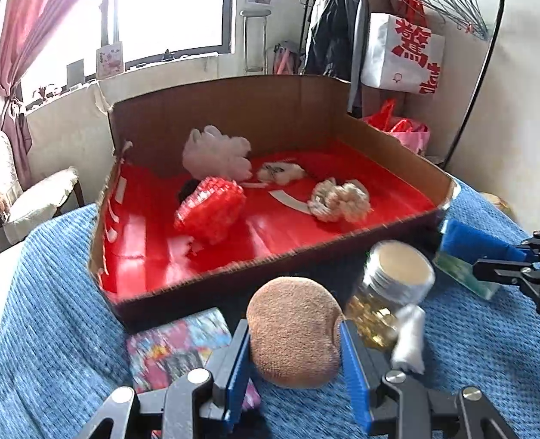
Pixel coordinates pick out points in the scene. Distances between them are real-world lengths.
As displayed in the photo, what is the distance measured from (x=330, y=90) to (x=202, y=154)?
0.797 ft

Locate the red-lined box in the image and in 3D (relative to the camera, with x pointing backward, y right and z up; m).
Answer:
[339, 95], at (-0.399, 0.109, 0.211)

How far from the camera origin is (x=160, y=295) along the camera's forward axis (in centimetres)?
16.6

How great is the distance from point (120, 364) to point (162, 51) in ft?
5.96

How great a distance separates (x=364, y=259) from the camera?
24.3 cm

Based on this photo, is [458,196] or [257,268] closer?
[257,268]

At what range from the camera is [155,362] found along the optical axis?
12.6 centimetres

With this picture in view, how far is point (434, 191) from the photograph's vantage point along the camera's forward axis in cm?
27.7

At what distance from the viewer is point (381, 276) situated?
0.13 meters

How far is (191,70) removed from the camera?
1455mm

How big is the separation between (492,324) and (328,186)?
9.19 inches

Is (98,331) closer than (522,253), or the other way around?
(522,253)

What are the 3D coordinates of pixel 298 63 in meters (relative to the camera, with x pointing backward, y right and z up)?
(-1.532, 0.157, 1.043)

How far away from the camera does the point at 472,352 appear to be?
15.2cm

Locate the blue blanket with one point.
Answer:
(59, 298)

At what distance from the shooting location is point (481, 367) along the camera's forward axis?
138 mm

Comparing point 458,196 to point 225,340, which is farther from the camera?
point 458,196

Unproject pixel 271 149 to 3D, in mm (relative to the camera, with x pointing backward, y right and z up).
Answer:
(-434, 1, 117)

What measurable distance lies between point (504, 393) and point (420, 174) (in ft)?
0.87
